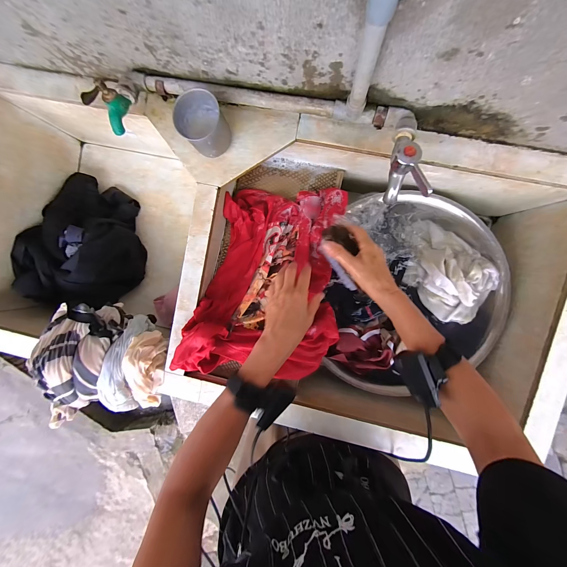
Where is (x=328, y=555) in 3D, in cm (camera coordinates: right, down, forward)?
(3.7, 22.5, 20.4)

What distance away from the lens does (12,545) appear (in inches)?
56.73

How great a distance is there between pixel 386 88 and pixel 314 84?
0.096 meters

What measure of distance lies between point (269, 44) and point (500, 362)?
0.657 m

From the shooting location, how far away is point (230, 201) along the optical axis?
0.472 metres

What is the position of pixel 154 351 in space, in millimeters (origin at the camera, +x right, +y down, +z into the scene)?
(-240, 126, 459)

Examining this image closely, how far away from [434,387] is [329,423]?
0.214 meters

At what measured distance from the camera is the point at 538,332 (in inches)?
16.74

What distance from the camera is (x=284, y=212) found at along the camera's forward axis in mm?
488

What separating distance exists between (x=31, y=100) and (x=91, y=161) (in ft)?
0.626

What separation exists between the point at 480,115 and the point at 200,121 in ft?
1.351

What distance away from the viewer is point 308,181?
19.58 inches

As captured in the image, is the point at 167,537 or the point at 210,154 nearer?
the point at 167,537

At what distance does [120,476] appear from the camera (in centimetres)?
142.7

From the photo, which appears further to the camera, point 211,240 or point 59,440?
point 59,440

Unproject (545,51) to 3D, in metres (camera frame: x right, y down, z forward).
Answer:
(0.249, -0.220, 0.233)

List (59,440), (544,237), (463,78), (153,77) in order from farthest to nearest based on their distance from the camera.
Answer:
(59,440) > (544,237) > (153,77) > (463,78)

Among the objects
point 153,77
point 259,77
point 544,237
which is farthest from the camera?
point 544,237

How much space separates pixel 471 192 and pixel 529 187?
7.9 cm

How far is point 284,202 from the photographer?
485 millimetres

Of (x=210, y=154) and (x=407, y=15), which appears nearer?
(x=407, y=15)

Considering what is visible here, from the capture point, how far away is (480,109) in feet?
1.059

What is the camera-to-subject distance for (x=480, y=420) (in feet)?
0.969
